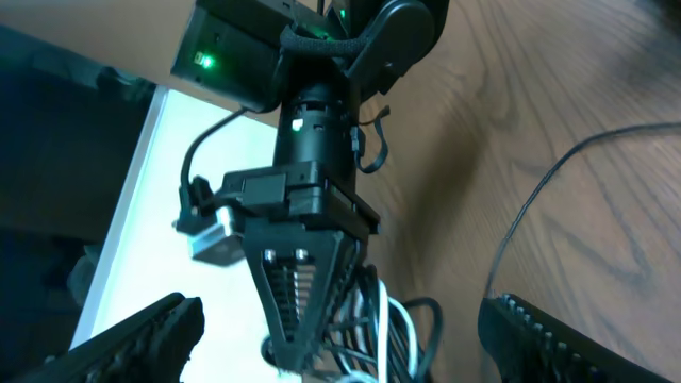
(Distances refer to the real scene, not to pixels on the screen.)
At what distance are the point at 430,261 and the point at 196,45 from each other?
1.354ft

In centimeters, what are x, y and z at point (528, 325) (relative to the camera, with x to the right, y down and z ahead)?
(4.4, 3.2, 8.2)

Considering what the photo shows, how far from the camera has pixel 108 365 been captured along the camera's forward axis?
0.065 metres

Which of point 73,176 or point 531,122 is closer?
point 531,122

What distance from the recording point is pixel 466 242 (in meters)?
0.456

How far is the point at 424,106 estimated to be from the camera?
60.6cm

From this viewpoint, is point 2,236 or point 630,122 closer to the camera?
point 630,122

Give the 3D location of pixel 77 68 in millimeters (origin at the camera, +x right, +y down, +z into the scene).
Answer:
(-653, -302, 838)

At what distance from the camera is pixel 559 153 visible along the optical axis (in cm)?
39.1

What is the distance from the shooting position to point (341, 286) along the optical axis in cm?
19.3

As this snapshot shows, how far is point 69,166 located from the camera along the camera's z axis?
0.765 m

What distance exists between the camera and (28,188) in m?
0.705

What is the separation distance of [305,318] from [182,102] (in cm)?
85.4

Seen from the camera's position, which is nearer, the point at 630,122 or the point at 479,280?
the point at 630,122

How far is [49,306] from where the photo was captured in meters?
0.618

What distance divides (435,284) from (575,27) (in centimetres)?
37.0

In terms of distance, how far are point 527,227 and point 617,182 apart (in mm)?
97

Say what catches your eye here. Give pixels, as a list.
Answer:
- cables (388,335)
